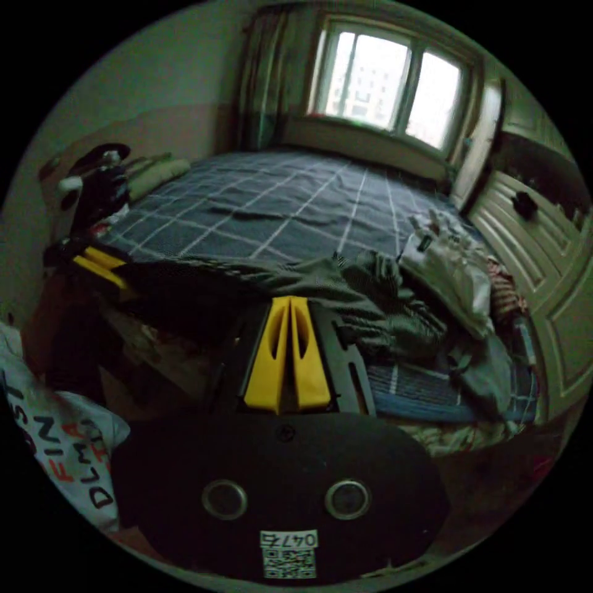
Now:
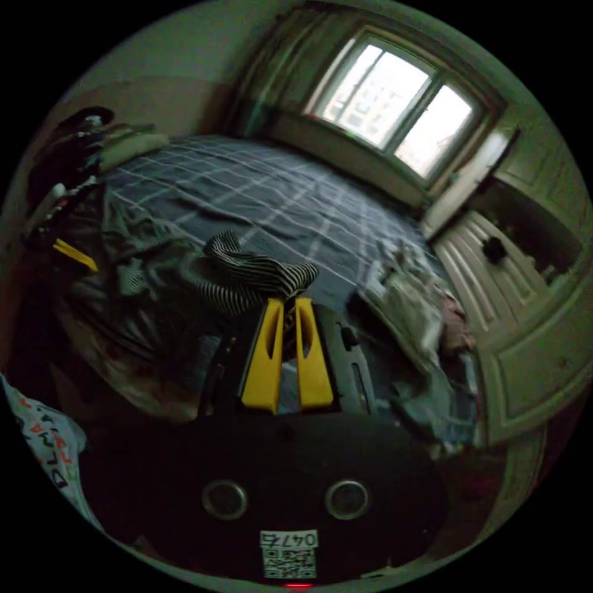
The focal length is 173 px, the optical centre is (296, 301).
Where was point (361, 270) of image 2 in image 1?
[397, 244]
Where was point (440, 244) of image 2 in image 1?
[474, 212]
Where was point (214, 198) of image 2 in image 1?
[244, 203]
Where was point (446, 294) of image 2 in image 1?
[489, 258]
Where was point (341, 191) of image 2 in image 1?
[363, 178]
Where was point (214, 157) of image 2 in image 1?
[235, 170]
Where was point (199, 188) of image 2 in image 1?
[228, 197]
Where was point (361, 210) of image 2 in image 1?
[387, 192]
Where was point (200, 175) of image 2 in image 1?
[226, 186]
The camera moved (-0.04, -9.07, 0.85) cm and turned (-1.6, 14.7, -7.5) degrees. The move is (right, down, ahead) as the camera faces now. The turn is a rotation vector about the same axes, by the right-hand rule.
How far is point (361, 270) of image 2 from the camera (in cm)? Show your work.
Match in image 1: (397, 244)
Lens distortion: too large to triangulate
Depth by eye ≈ 86.1 cm
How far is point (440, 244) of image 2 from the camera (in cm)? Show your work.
Match in image 1: (474, 212)
Lens distortion: too large to triangulate
Depth by eye ≈ 156.8 cm
